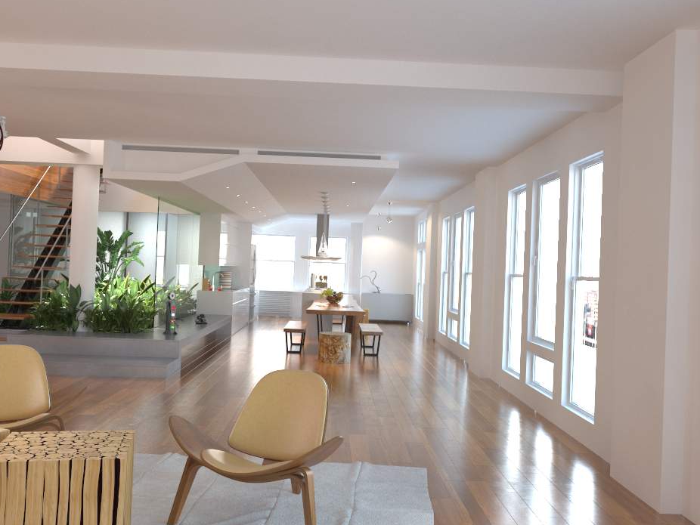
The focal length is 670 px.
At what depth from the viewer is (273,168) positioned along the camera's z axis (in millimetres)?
8178

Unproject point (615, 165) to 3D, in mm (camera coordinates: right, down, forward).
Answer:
(1961, -714, 4944)

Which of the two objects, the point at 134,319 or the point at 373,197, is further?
the point at 373,197

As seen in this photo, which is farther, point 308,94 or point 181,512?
point 308,94

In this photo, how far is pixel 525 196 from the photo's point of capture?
25.1 ft

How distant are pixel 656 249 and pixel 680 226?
0.21 meters

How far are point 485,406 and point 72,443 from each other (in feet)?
15.2

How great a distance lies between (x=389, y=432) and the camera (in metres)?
5.53

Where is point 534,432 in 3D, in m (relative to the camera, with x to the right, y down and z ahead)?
(1.57, 1.45, 5.72)

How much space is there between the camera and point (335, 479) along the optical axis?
13.9 feet

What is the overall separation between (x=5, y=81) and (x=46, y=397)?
238 centimetres

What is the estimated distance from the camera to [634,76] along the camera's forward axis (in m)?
4.40

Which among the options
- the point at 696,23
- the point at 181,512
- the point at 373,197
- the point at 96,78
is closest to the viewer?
the point at 181,512

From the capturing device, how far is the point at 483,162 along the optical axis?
27.2ft

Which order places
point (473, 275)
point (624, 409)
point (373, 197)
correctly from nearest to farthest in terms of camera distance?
point (624, 409) → point (473, 275) → point (373, 197)

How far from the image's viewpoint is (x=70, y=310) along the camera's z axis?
28.5ft

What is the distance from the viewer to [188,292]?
11876 mm

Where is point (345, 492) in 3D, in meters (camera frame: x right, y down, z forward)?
(-0.03, 1.37, 3.99)

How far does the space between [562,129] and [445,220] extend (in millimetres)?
6583

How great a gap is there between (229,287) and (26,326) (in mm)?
5418

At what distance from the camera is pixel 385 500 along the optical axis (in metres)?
3.89

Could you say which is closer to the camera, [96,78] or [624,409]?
[624,409]

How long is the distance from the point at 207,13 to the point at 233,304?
921 centimetres
